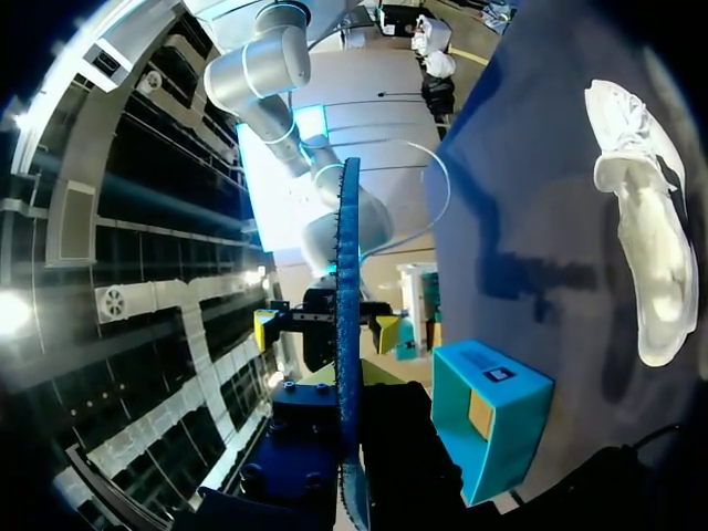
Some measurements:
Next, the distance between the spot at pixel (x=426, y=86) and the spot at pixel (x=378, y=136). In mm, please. 762
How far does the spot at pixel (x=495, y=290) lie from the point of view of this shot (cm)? 49.9
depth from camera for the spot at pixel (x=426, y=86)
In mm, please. 1690
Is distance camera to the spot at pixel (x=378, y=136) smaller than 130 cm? nope
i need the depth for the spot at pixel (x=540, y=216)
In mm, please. 304
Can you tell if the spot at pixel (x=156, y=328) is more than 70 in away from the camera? yep
